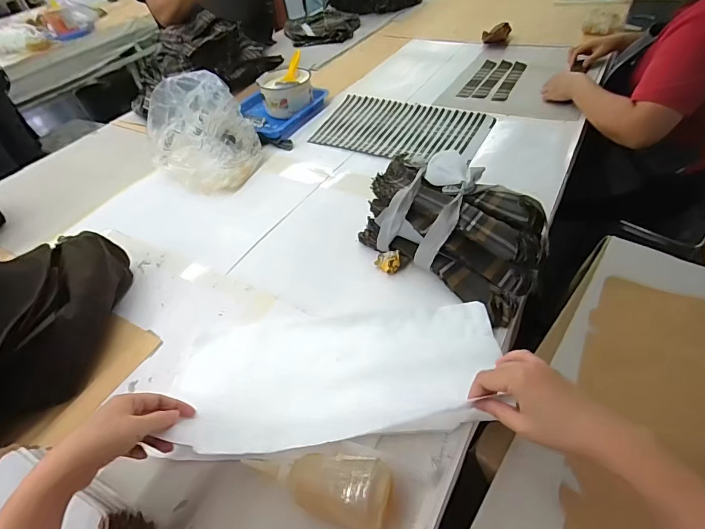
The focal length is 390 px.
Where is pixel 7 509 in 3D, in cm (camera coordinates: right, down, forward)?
(-26.4, 18.8, 30.0)

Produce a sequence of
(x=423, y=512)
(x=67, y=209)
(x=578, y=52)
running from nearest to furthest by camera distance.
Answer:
1. (x=423, y=512)
2. (x=67, y=209)
3. (x=578, y=52)

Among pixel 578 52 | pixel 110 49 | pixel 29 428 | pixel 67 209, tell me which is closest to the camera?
pixel 29 428

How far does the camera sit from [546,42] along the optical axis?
46.83 inches

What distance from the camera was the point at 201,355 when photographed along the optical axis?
0.570 m

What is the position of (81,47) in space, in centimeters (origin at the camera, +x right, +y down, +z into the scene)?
(-130.1, -104.2, 188.8)

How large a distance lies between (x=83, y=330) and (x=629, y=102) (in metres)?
1.034

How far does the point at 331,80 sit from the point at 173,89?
1.730 feet

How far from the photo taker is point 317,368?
20.89 inches

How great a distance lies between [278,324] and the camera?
1.945 ft

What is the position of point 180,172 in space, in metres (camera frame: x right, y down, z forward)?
(-0.374, -0.200, 0.855)

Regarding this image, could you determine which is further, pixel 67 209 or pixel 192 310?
pixel 67 209

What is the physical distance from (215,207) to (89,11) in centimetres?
208.6

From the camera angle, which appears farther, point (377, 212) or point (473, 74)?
point (473, 74)

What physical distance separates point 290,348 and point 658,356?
49.9 centimetres

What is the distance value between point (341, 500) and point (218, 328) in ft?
1.059

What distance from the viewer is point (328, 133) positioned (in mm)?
999

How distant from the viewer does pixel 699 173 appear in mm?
947

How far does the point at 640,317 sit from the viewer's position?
0.566m

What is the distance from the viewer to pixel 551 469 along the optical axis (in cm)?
44.2

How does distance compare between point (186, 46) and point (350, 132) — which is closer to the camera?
point (350, 132)

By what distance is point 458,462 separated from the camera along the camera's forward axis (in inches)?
17.45

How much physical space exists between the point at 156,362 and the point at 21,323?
0.174m
